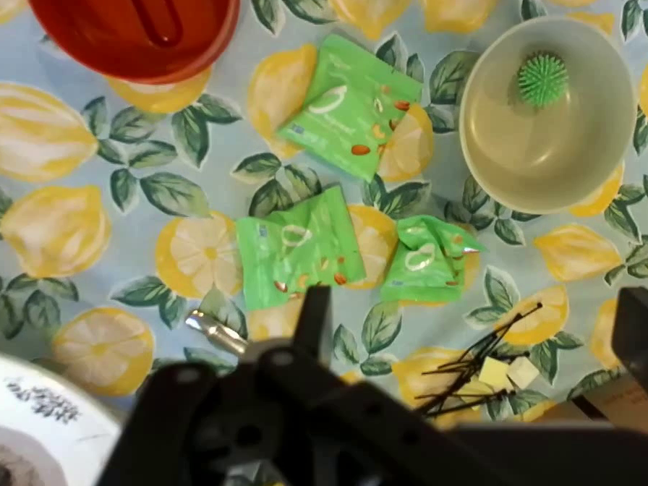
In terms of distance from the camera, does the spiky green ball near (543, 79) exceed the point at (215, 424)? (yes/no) Yes
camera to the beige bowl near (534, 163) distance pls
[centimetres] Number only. 44.9
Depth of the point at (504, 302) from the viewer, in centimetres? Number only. 48.4
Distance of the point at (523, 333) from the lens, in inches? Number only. 19.5
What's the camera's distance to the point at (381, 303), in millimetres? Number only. 472
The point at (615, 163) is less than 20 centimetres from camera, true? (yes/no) No
